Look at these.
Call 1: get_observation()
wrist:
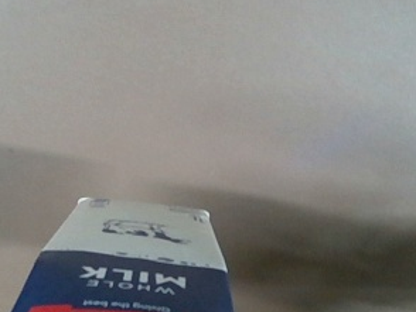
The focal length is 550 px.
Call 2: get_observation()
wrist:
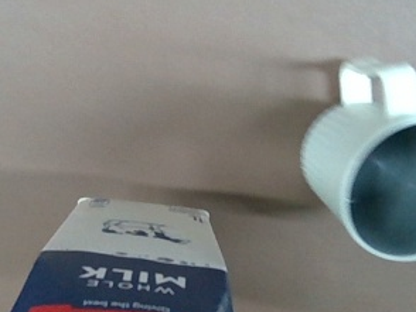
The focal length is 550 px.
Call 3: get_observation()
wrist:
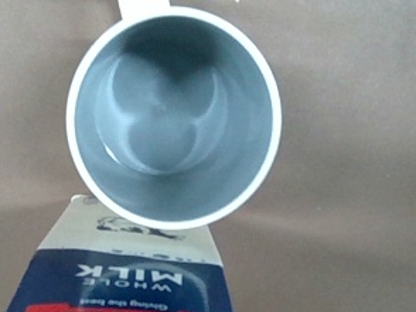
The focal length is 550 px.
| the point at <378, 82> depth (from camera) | 31.3 cm |
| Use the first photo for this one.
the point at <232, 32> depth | 43.0 cm |
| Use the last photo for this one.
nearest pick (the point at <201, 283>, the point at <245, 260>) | The point at <201, 283> |
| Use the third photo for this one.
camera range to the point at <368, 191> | 32.1 cm |
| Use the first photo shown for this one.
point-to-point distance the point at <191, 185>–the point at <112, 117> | 8.4 cm |
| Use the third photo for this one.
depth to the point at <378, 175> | 32.0 cm |
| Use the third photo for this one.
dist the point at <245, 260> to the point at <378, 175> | 8.8 cm |
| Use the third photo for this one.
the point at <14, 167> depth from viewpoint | 29.4 cm |
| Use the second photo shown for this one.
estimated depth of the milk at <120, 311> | 14.8 cm |
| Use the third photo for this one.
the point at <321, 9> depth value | 30.4 cm |
